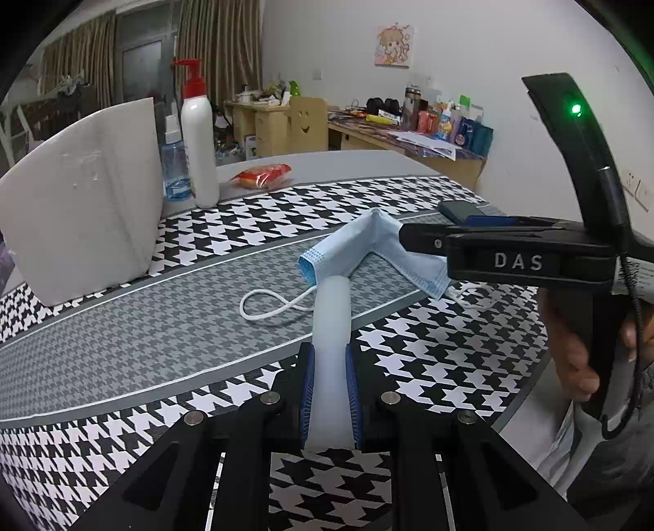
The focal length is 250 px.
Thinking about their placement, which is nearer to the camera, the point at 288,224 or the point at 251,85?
the point at 288,224

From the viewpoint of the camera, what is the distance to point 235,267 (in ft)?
0.70

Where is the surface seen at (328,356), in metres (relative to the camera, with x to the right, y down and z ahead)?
(0.000, 0.035, 0.119)

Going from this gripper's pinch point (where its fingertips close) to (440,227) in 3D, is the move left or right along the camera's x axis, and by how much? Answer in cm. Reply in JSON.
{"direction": "right", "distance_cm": 6.4}

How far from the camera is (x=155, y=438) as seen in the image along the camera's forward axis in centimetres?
10.3

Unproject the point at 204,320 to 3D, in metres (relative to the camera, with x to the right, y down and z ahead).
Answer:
(-0.093, 0.027, 0.170)

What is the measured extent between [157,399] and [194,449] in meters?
0.11

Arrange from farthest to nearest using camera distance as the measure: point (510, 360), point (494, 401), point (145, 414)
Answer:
point (510, 360) → point (494, 401) → point (145, 414)

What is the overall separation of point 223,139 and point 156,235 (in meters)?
2.89

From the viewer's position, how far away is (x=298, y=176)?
1.222 ft

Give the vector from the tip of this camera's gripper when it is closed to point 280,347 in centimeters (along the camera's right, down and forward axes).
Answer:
(-3.2, 0.8, 3.2)

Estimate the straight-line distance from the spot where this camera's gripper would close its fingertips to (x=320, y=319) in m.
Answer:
0.02

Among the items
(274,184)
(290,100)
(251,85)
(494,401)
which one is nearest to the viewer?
(494,401)

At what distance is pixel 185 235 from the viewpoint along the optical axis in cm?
24.5

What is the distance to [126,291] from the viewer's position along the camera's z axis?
181 millimetres

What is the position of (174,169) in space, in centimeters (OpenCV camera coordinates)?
(-21.9, -16.3, 28.1)

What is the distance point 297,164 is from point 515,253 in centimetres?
41.4

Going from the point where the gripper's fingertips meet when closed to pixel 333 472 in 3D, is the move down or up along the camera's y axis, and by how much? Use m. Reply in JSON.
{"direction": "down", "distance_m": 0.066}

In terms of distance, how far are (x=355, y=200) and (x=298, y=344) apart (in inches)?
9.01

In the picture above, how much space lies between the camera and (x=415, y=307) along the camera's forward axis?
198 mm

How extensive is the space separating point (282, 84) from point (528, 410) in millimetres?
3088

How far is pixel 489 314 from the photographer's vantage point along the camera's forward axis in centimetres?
19.8

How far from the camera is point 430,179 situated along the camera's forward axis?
0.44 meters

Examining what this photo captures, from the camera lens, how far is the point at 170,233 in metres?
0.25

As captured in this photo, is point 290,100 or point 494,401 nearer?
point 494,401

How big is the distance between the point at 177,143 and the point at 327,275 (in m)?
0.28

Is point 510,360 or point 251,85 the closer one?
point 510,360
